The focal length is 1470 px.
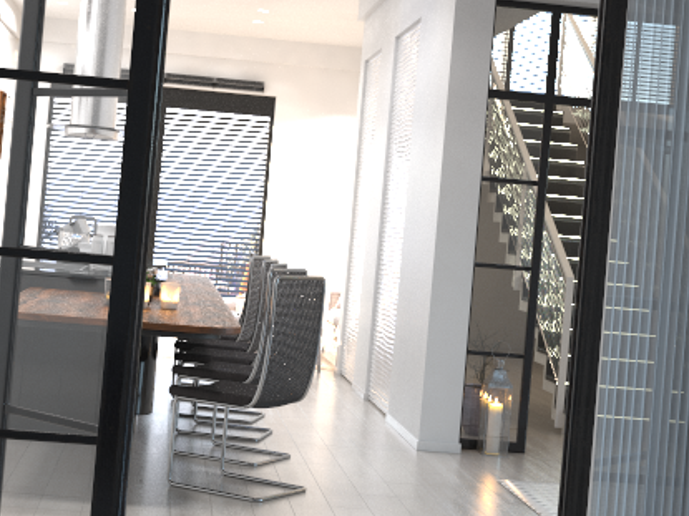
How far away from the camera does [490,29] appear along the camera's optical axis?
28.3 feet

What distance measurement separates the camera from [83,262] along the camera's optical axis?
4.25 meters

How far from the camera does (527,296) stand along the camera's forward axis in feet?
29.1

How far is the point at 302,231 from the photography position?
1691 cm

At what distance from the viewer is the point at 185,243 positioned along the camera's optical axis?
16977 millimetres

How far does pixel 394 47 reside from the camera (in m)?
10.9

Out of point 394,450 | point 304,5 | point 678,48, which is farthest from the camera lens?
point 304,5

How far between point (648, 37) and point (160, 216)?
13.3 m

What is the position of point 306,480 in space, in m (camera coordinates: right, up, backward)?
(-0.19, -1.09, -7.28)

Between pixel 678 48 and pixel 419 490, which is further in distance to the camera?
pixel 419 490

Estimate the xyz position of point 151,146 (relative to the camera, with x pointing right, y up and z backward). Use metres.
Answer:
(-0.56, 0.32, -4.24)

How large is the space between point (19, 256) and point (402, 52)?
674 centimetres

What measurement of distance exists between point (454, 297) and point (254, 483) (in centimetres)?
208

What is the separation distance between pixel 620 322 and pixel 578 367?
0.31 metres

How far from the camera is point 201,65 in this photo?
16729mm

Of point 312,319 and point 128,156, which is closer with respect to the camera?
point 128,156

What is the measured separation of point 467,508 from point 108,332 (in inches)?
122

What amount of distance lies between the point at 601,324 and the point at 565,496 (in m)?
0.52

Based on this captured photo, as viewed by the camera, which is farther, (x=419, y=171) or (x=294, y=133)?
(x=294, y=133)

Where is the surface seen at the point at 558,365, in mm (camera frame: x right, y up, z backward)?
(1447, -727, -10050)

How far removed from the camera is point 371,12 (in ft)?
40.3

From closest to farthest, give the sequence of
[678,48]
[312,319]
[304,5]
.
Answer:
[678,48] < [312,319] < [304,5]

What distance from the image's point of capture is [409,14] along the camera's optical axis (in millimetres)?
10309
